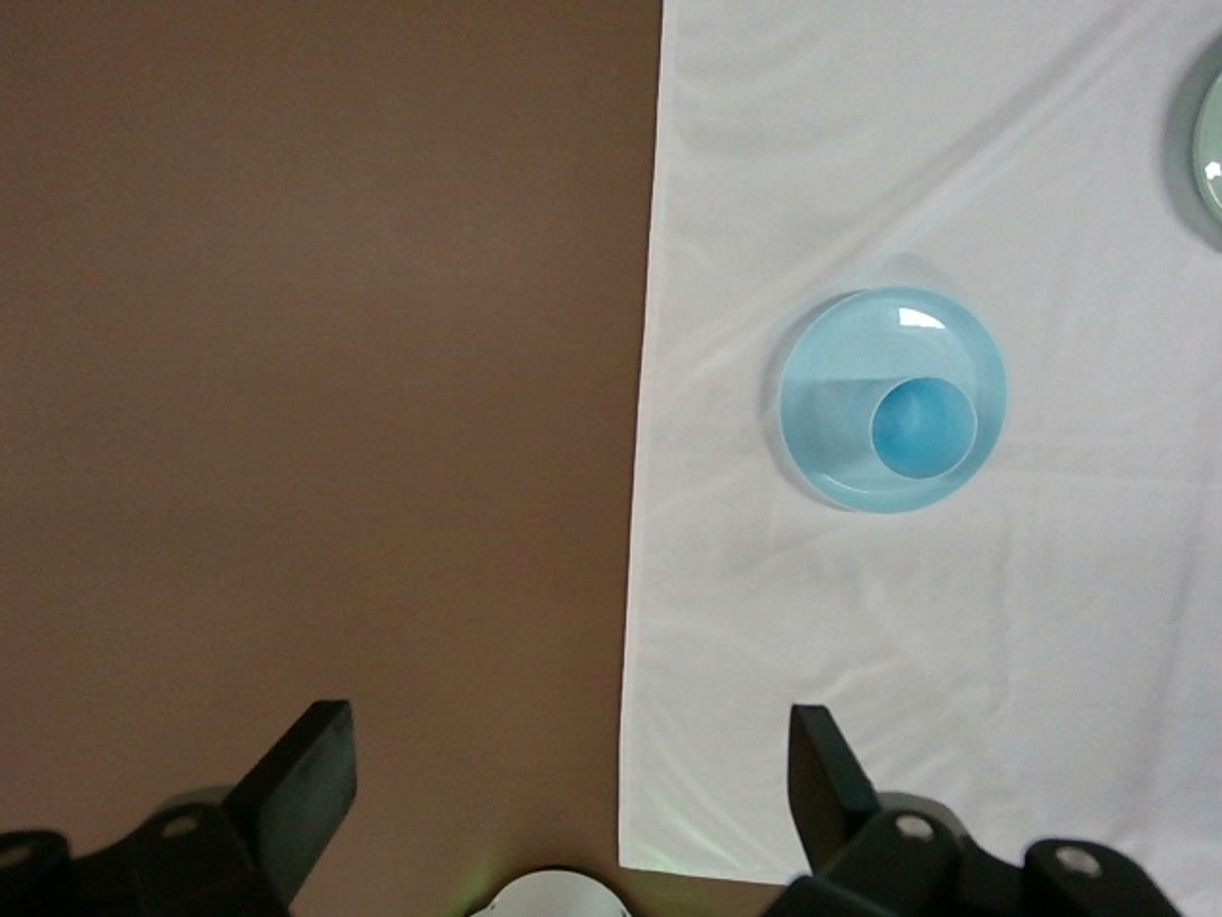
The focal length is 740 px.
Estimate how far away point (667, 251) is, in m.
0.593
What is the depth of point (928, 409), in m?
0.601
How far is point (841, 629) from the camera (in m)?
0.648
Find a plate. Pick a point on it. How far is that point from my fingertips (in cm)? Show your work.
Where the fingertips would meet: at (570, 746), depth ≈ 16.4 cm
Plate: at (898, 333), depth ≈ 59.7 cm
Forward = object depth − fingertip depth = 59.7 − 16.4 = 43.3 cm
Right of the fingertips ≈ 23.8 cm
Down from the fingertips ≈ -17.0 cm
Distance = √(forward² + right² + down²) = √(43.3² + 23.8² + (-17.0)²) = 52.3 cm
